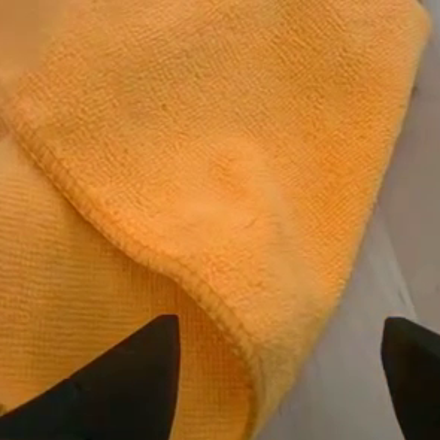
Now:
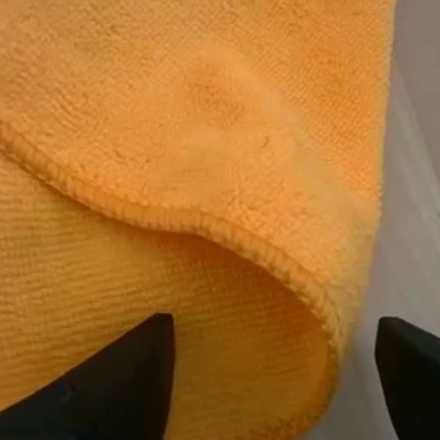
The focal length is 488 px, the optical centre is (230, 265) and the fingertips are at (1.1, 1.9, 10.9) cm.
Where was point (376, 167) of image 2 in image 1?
[344, 265]
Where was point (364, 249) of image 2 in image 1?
[308, 327]
